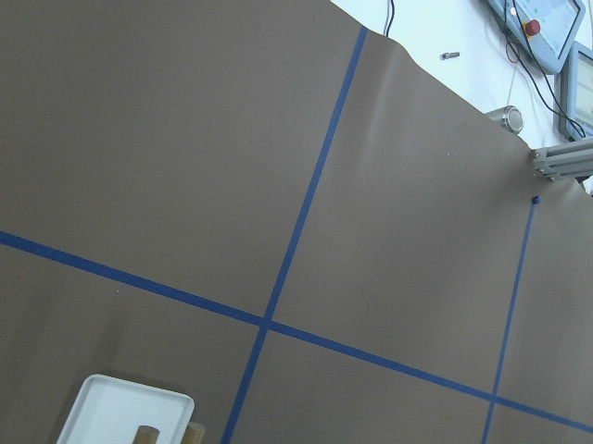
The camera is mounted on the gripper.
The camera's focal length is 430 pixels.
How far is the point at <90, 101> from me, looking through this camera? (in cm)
About 40.3 cm.
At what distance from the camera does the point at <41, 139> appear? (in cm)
About 38.2 cm.
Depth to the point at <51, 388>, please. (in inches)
About 14.8 in.
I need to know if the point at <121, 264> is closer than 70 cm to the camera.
Yes.
